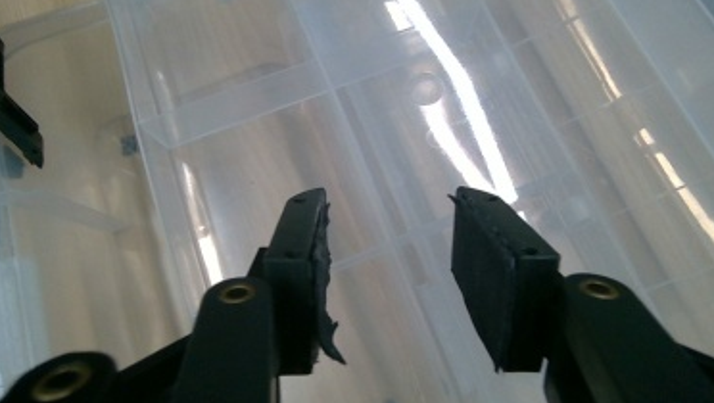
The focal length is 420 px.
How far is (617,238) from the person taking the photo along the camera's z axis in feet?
0.990

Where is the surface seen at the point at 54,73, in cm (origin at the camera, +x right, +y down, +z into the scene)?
(-25.4, -10.7, 34.5)

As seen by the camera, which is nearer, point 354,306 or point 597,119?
point 354,306

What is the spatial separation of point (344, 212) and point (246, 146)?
0.093 metres

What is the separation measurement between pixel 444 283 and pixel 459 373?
0.196ft

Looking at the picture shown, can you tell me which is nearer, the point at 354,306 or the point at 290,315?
the point at 290,315

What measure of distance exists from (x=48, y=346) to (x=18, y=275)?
1.57 inches

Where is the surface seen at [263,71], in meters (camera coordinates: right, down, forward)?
(-0.077, -0.107, 0.341)

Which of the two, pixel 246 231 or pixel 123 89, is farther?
pixel 123 89

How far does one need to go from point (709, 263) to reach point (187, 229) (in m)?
0.377

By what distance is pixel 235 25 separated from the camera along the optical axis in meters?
0.354

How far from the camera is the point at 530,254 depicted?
74 mm

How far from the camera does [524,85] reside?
0.334 meters

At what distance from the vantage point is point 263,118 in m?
0.330

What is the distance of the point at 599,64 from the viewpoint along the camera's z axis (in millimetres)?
337

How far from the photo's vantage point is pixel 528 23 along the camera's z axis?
0.348 meters

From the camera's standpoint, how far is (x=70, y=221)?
313 mm
